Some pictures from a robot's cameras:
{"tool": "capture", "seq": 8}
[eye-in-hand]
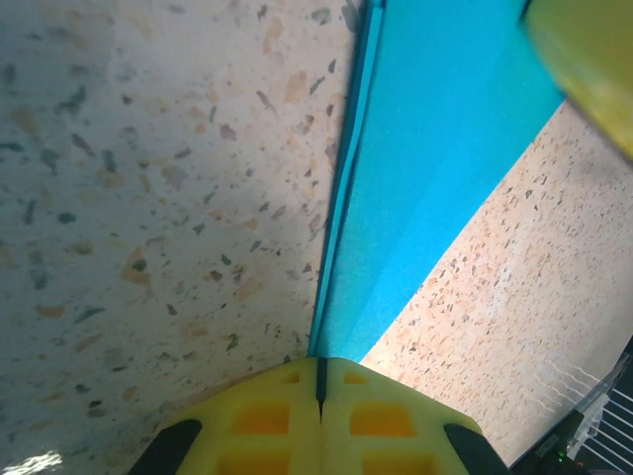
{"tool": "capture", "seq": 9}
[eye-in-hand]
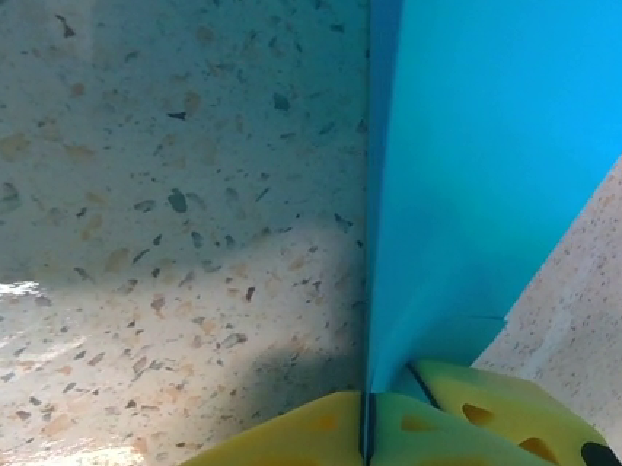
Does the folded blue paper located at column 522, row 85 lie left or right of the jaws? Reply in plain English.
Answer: Right.
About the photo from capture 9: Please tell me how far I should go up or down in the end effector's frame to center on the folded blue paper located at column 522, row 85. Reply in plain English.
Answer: Target offset 3.7 cm up.
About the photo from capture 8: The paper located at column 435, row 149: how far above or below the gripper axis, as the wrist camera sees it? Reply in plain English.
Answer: Move 5.1 cm up.
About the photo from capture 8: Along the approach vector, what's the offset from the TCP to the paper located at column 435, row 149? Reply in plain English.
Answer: The paper located at column 435, row 149 is 2.1 cm ahead.
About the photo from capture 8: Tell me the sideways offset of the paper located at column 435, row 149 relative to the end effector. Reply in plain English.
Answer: My estimate is 2.6 cm to the right.
